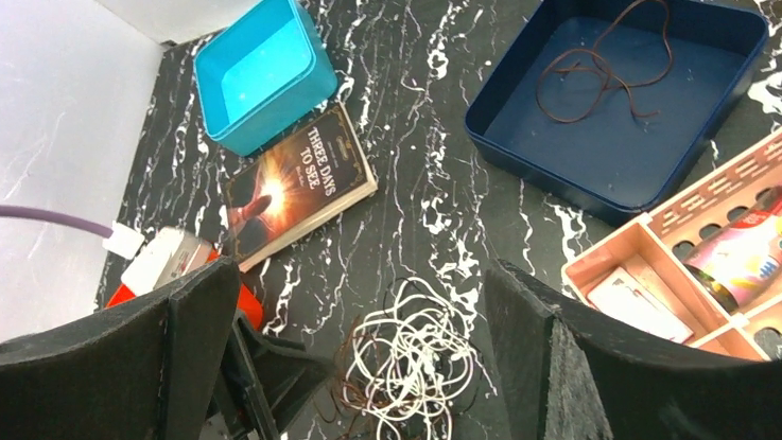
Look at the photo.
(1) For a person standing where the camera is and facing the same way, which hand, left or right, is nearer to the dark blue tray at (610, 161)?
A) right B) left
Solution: A
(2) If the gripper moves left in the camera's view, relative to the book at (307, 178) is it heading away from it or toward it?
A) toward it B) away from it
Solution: A
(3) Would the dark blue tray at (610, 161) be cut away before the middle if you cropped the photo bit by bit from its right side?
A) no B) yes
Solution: B
